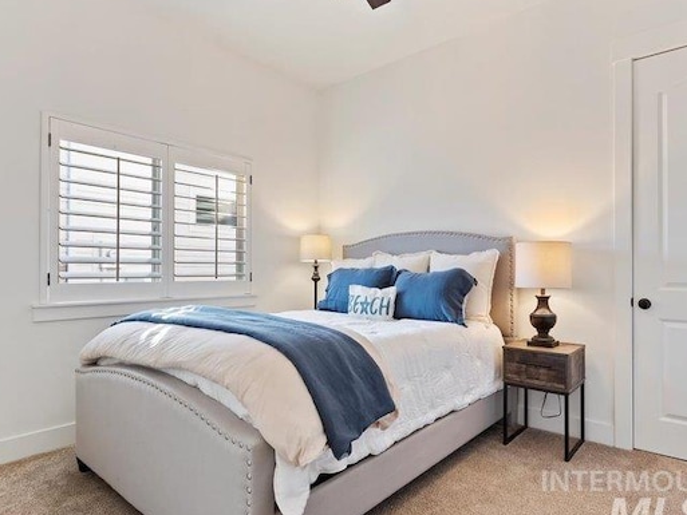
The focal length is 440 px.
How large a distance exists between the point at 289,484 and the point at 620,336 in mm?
2273

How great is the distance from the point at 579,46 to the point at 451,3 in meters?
0.90

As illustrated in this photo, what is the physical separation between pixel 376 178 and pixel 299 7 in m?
1.50

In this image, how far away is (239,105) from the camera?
12.6ft

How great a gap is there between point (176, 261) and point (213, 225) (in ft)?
1.49

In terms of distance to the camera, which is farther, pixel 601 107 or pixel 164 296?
pixel 164 296

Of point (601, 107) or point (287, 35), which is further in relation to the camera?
point (287, 35)

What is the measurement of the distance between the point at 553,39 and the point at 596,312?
6.11ft

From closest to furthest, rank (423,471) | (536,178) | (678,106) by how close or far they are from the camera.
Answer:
(423,471) < (678,106) < (536,178)

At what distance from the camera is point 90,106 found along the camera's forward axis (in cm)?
294

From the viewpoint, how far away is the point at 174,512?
161 cm

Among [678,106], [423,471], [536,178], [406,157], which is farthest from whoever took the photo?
[406,157]

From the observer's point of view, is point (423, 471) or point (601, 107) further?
point (601, 107)

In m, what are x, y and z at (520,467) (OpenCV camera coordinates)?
(0.98, 1.17, 2.34)

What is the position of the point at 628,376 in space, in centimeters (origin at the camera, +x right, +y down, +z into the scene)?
(176, 74, 259)

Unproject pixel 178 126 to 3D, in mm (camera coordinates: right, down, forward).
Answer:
(-1250, -994, 3406)

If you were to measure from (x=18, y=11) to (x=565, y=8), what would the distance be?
3.41 m

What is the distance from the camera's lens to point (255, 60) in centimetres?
394

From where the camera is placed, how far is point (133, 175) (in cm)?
310

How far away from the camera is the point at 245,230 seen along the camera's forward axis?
3.86 metres

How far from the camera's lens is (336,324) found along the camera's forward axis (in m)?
2.61

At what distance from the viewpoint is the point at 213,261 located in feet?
11.8

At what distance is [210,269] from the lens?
359cm
